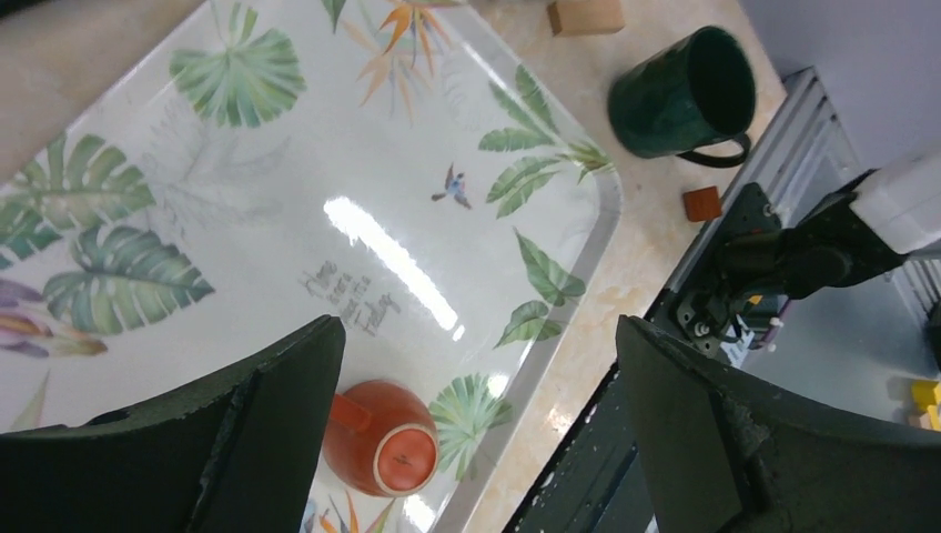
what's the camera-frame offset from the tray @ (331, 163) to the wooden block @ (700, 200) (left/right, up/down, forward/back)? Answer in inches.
11.8 in to the right; 0.0 in down; 6.1 in forward
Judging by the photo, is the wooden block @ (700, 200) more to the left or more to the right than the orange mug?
right
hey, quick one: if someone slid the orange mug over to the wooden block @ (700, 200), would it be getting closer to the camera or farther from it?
farther
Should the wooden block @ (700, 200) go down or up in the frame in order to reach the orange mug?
down
